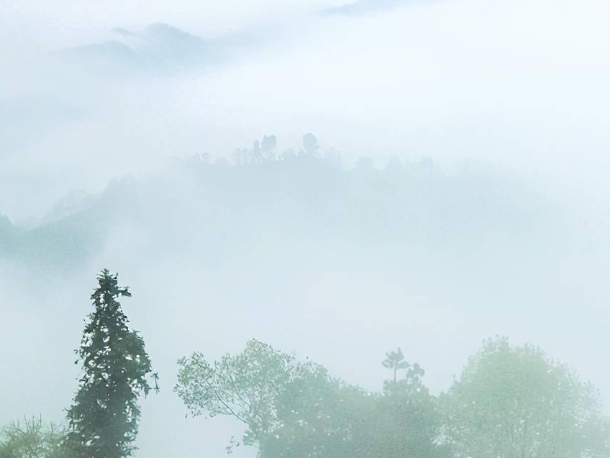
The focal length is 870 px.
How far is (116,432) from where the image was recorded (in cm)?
6397

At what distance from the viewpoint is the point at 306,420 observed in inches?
2914

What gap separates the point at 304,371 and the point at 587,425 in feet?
83.3

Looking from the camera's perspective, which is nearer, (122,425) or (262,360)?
(122,425)

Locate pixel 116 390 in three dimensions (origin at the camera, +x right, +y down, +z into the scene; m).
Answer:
(-13.81, 11.91, 64.13)

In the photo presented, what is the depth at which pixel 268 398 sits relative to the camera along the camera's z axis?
7807 centimetres

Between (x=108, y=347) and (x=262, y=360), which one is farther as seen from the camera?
(x=262, y=360)

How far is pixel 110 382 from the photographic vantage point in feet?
210

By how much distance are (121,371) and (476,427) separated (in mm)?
29445

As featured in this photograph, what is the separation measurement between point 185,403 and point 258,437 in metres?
7.60

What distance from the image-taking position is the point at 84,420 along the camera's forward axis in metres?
63.6

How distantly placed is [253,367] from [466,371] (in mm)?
19576

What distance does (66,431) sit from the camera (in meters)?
65.5

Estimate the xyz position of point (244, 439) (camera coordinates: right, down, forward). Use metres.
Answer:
(-5.51, 19.16, 79.09)

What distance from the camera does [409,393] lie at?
252 ft

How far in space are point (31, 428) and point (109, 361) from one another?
36.0 ft

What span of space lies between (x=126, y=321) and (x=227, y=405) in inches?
655

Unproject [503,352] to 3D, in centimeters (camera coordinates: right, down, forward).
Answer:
(1798, 1125, 7851)

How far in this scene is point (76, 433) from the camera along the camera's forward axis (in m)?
63.4

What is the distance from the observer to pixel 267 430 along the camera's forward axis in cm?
7622
